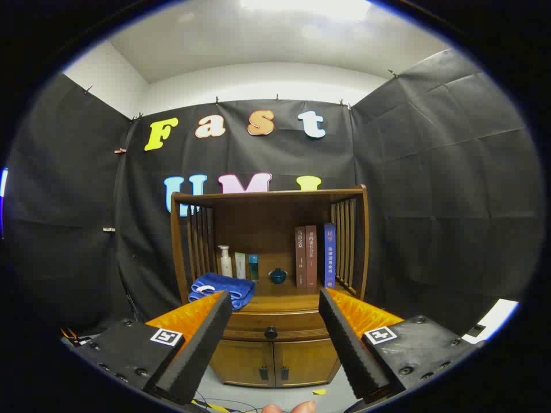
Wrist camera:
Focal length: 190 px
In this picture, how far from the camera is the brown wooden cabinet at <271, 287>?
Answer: 64.0 centimetres
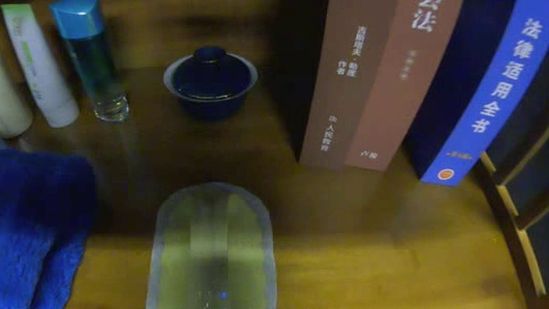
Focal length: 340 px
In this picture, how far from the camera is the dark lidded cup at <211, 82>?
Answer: 25.7 centimetres
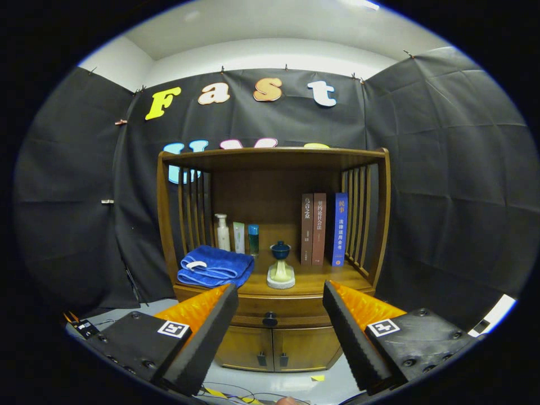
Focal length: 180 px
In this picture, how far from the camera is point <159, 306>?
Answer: 102.2 centimetres
